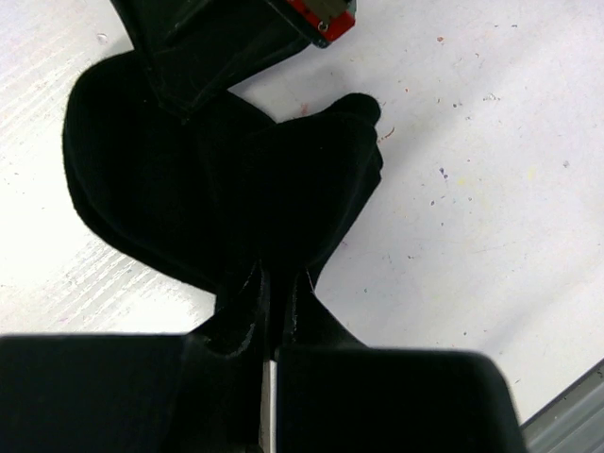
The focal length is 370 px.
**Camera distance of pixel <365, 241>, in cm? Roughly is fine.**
Approximately 19 centimeters

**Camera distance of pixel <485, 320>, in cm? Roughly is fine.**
Approximately 22 centimeters

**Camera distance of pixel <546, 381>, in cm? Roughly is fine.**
Approximately 24 centimeters

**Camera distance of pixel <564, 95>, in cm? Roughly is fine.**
Approximately 19 centimeters

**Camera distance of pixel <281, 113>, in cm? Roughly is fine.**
Approximately 17 centimeters

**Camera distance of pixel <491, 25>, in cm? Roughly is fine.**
Approximately 18 centimeters

